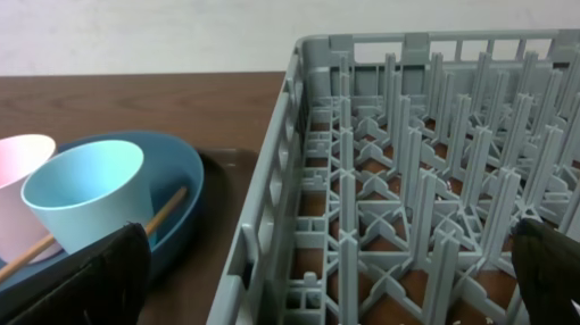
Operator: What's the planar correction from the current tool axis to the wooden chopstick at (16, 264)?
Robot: Left: 205 mm; down: 118 mm.
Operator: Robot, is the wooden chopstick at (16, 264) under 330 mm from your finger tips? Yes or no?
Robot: Yes.
